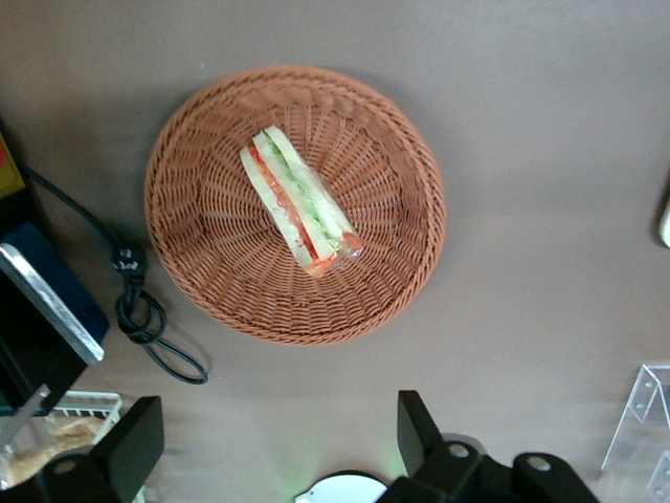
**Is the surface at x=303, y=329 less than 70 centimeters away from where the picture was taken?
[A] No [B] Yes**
[B] Yes

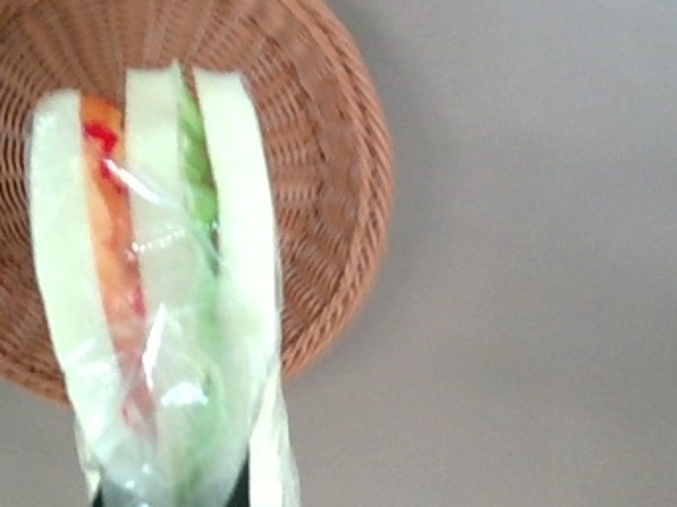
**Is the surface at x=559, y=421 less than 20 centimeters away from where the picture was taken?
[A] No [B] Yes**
[A] No

